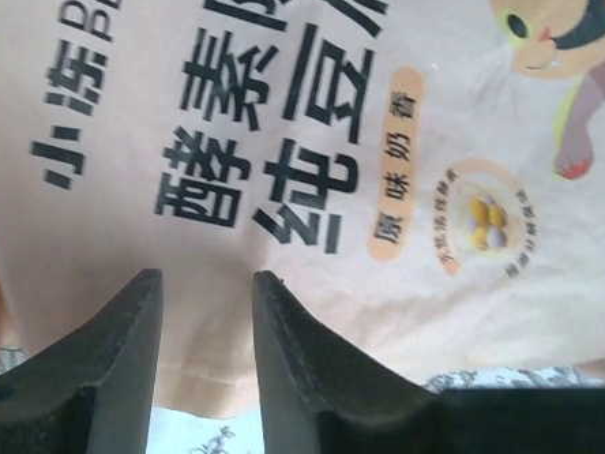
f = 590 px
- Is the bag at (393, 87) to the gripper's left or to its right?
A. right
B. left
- A.
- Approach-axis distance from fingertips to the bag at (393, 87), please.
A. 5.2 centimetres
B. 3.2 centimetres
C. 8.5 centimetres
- A.
